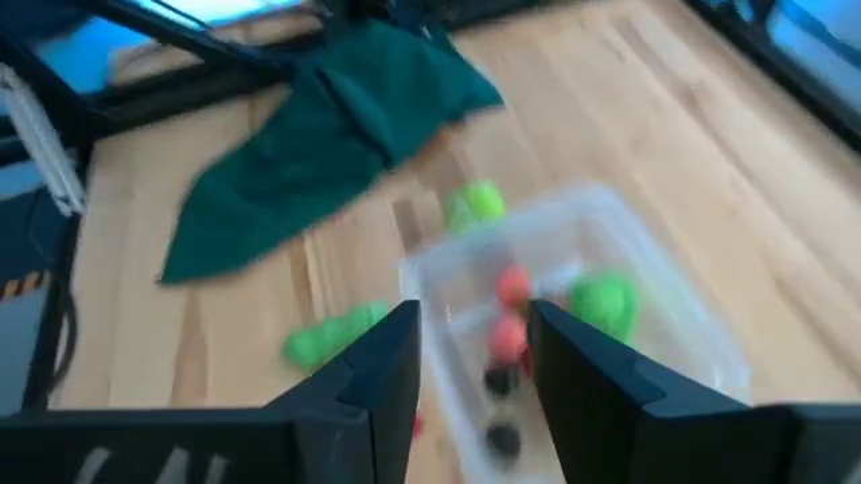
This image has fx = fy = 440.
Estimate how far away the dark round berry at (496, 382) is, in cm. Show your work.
Real span: about 2.4 cm
Edge pixels: (484, 382), (518, 382)
Span in the image = 518 - 484 = 34 px
Distance = focal length * real span / span in the image = 440 * 2.4 / 34 = 31.1 cm
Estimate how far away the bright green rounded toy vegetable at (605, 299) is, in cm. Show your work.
Real span: about 4.4 cm
Edge pixels: (574, 283), (635, 314)
Span in the image = sqrt((635 - 574)^2 + (314 - 283)^2) = 68 px
Distance = focal length * real span / span in the image = 440 * 4.4 / 68 = 28.5 cm
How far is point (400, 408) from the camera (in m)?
0.078
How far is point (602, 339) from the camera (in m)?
0.081
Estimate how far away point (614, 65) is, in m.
0.479
